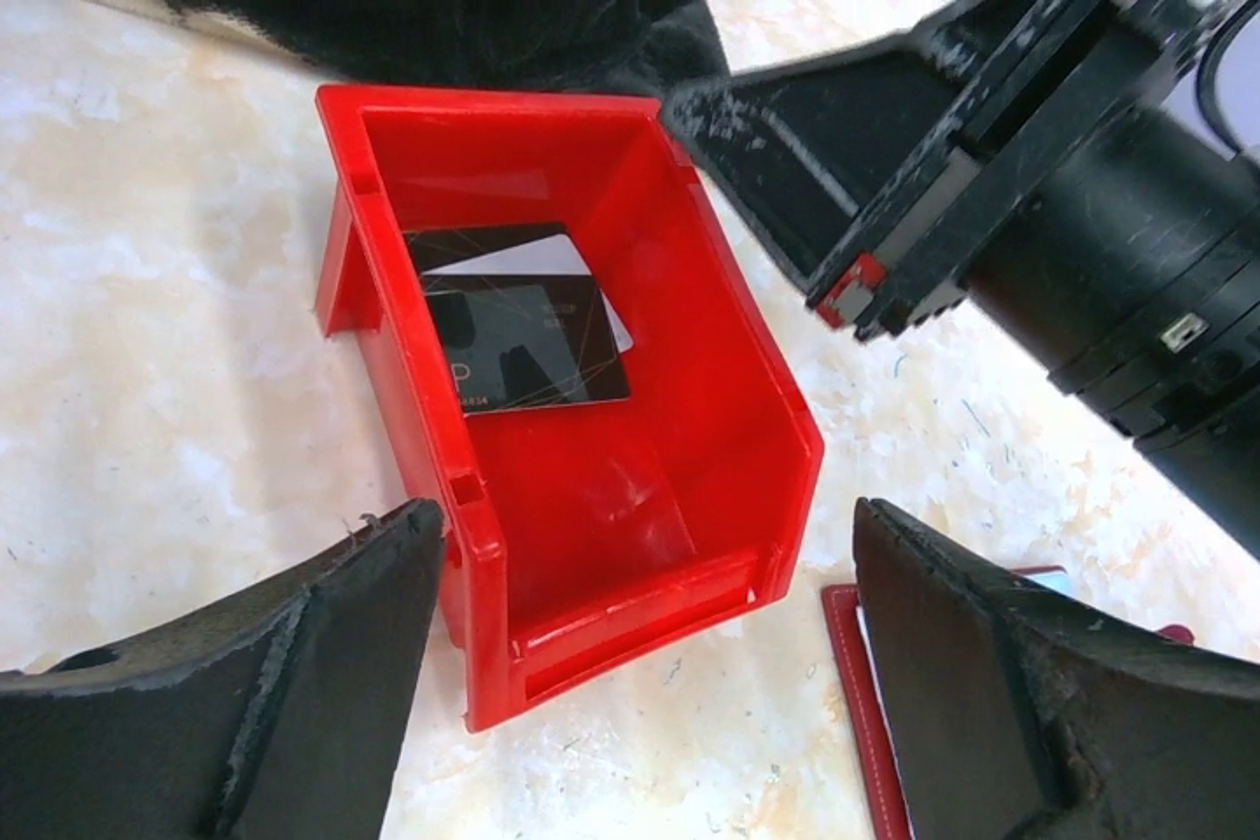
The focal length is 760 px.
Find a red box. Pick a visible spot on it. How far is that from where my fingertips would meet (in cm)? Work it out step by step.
Where the fingertips would meet: at (646, 518), depth: about 14.9 cm
Red box: at (625, 503), depth: about 28.9 cm
Forward = object depth - fingertip depth = 28.9 - 14.9 = 14.0 cm
Right of the fingertips: about -0.8 cm
Down from the fingertips: about 1.2 cm
Total distance = sqrt(forward^2 + right^2 + down^2) = sqrt(14.0^2 + (-0.8)^2 + 1.2^2) = 14.1 cm
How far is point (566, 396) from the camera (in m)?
0.272
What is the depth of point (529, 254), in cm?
28.8
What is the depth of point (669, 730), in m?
0.263
